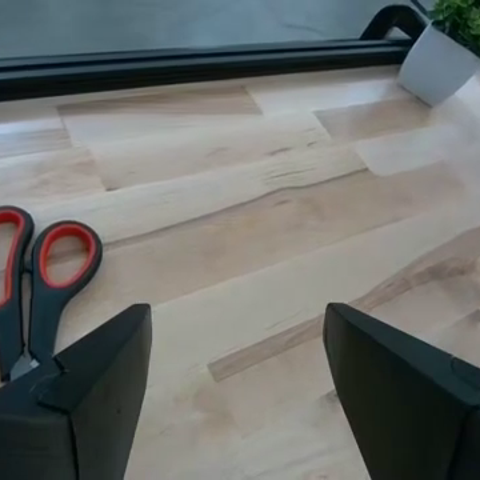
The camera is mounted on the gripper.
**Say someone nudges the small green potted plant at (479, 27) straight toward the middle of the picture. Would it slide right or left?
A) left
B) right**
A

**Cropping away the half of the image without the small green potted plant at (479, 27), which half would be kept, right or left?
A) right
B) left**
A

